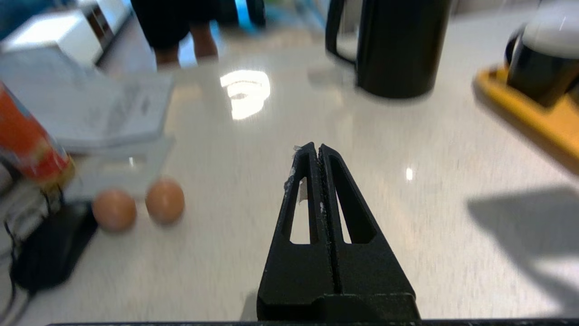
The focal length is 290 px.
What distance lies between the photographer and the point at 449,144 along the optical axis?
0.41 meters

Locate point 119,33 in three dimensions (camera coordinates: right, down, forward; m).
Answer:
(-1.787, -1.392, 3.014)

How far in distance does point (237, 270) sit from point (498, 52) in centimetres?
63.3

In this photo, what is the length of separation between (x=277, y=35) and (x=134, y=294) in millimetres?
2707

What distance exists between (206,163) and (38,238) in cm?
21.1

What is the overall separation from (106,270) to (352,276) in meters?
0.35

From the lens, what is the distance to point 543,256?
28.8 cm

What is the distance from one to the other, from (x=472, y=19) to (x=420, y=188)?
0.52 m

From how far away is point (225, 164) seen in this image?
0.42 metres

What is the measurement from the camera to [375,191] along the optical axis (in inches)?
14.25

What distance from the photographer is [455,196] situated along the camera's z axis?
0.35m

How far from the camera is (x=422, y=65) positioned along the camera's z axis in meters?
0.43

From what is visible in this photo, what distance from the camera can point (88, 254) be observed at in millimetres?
342

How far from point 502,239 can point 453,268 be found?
0.221 feet

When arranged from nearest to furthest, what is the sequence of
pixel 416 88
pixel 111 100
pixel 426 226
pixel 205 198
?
pixel 426 226
pixel 205 198
pixel 416 88
pixel 111 100

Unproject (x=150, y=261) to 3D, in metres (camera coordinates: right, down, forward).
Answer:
(-0.158, 0.108, 0.327)

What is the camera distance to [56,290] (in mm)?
313

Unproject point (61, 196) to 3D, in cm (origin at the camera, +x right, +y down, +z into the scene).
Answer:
(-32.4, 4.3, 40.7)

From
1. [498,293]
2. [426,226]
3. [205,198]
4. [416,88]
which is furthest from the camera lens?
[416,88]

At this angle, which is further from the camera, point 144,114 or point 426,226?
point 144,114

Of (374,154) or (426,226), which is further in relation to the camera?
(374,154)

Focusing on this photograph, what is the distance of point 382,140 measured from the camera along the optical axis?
0.42m
